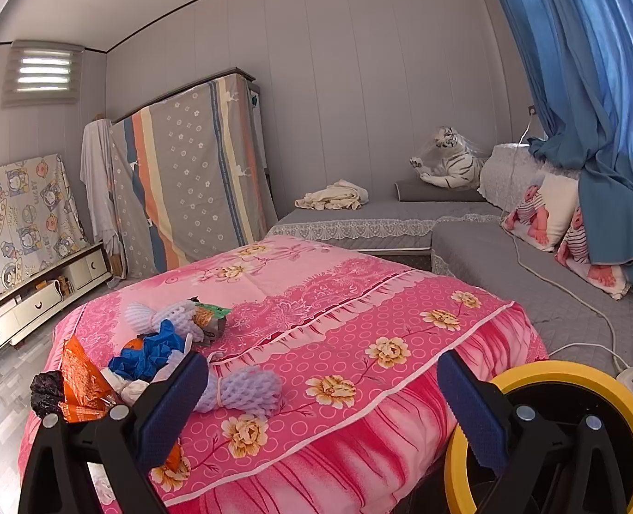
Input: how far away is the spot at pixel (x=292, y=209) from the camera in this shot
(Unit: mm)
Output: 2538 millimetres
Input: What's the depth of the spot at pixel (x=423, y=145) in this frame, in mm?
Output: 1998 millimetres
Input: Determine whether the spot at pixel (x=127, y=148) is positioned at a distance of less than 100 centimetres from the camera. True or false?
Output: false
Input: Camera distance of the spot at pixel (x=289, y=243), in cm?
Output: 77.4 centimetres
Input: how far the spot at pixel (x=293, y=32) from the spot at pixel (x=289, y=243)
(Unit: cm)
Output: 239.0 centimetres
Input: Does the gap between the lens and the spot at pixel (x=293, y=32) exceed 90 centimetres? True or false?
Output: true
